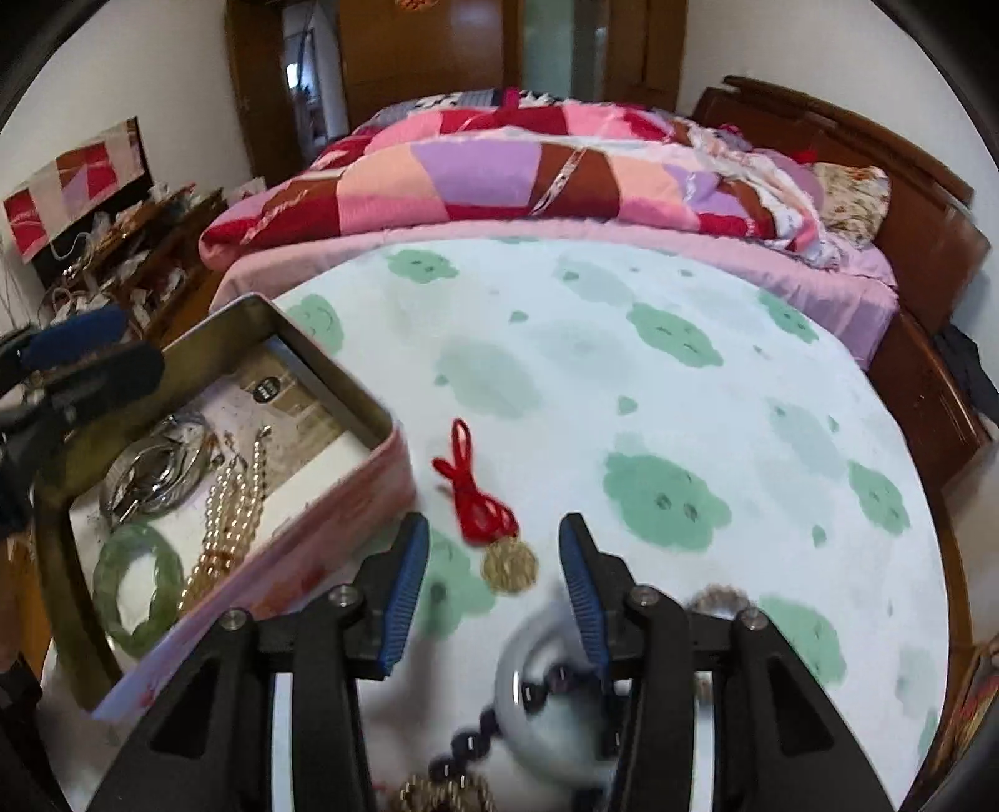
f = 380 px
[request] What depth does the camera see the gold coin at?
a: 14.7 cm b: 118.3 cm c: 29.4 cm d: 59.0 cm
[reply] a: 14.7 cm
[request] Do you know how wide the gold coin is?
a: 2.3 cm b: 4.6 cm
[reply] a: 2.3 cm
